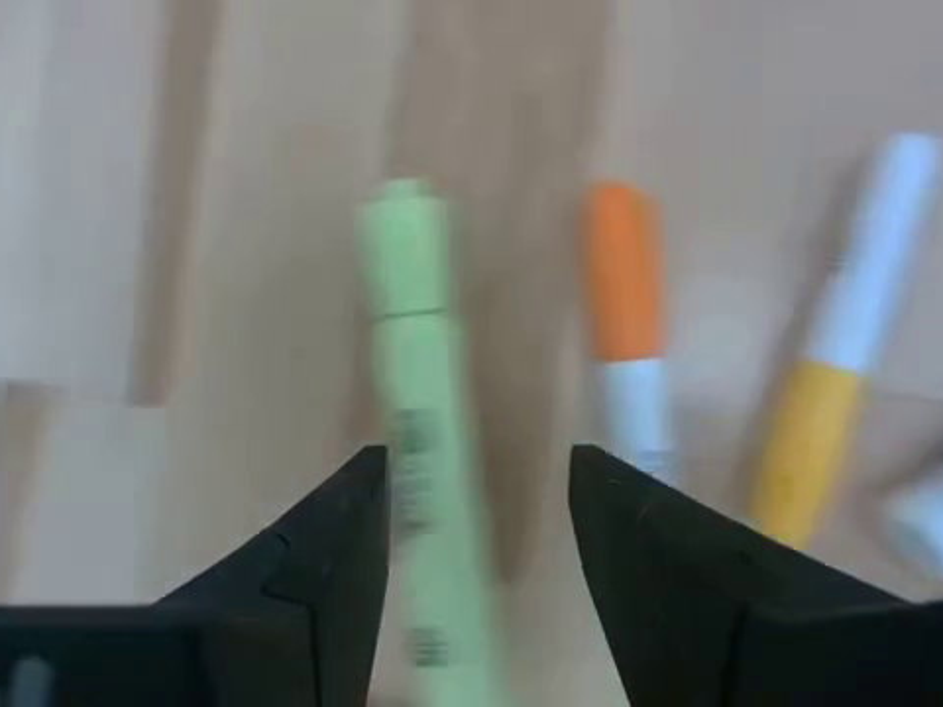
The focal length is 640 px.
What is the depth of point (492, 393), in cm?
14.2
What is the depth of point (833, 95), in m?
0.135
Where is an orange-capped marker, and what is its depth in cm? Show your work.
Location: (623, 232)
Edges: (594, 336), (663, 332)
Span in pixels = sqrt((663 - 594)^2 + (336 - 332)^2) = 69 px
True span: about 1.4 cm
Depth = focal length * true span / span in pixels = 640 * 1.4 / 69 = 13.0 cm
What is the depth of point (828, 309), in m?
0.129
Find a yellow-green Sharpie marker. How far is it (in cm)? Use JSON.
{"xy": [419, 362], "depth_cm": 13.2}
